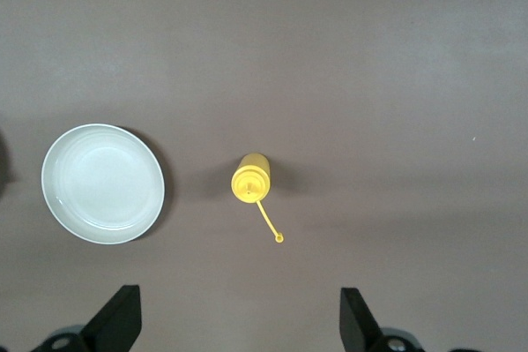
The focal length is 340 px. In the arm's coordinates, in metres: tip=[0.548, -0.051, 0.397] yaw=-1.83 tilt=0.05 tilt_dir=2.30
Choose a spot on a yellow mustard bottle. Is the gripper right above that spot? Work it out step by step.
Yellow mustard bottle: pixel (250, 178)
Spot straight below the gripper: (260, 188)
Gap right in the image ≈ -0.010 m
Gap up in the image ≈ 0.012 m
Image right, in the arm's axes = (cos(yaw), sin(yaw)) = (cos(-1.83), sin(-1.83)) = (-0.256, -0.967)
Image up, in the arm's axes = (-sin(yaw), cos(yaw)) = (0.967, -0.256)
Move = gap right * image right + gap up * image up = -0.010 * (-0.256, -0.967) + 0.012 * (0.967, -0.256) = (0.014, 0.007) m
New position = tip + move = (0.548, -0.051) + (0.014, 0.007) = (0.562, -0.044) m
Distance to move = sqrt(0.014^2 + 0.007^2) = 0.016 m
Lined up (within 0.02 m)? 0.016 < 0.02, so yes
